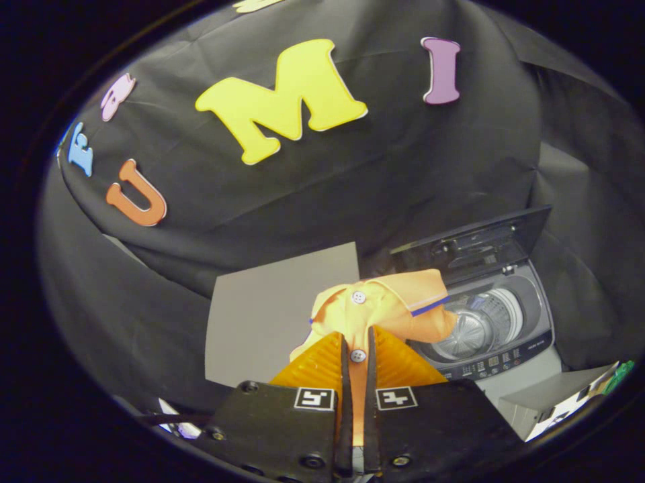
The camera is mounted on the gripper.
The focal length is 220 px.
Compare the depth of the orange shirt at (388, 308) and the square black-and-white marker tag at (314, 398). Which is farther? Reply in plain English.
Of the orange shirt at (388, 308) and the square black-and-white marker tag at (314, 398), the one sitting further away is the orange shirt.
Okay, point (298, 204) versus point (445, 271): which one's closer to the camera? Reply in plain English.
Between point (298, 204) and point (445, 271), the one that comes first in depth is point (445, 271).
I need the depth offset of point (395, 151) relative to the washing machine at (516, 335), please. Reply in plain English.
With the washing machine at (516, 335) set to zero depth, point (395, 151) sits at 25.1 cm.
